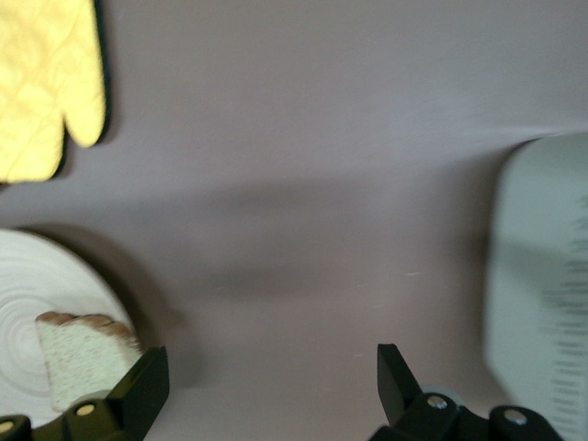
The range from the camera to the plate at (43,277) is 40 cm.
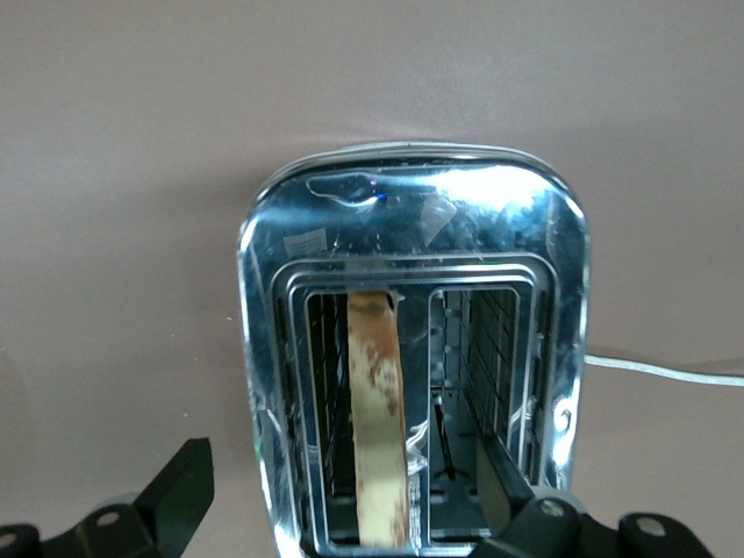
The range from the camera to the toaster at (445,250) is 18 cm.
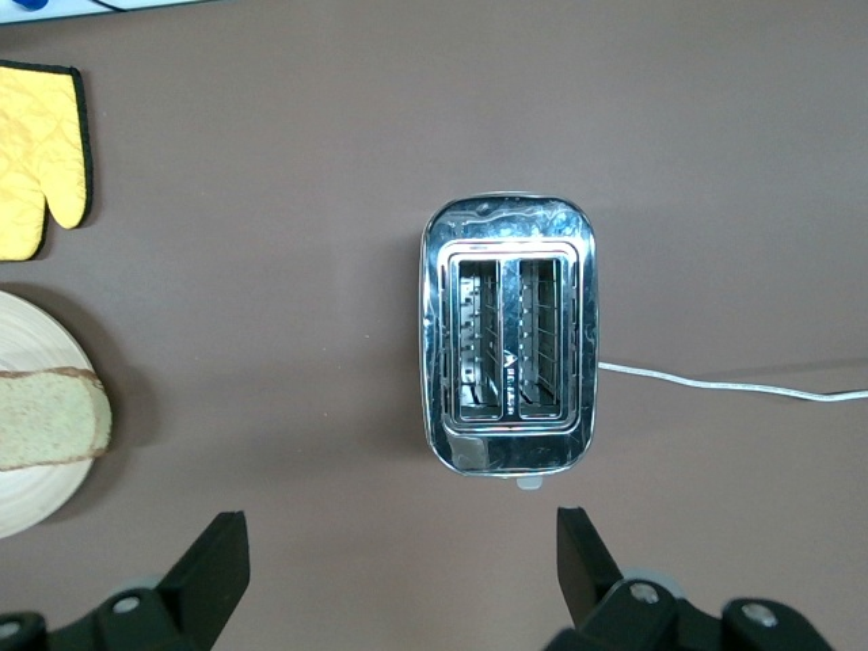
The range from the camera to the toaster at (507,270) is 45 cm.
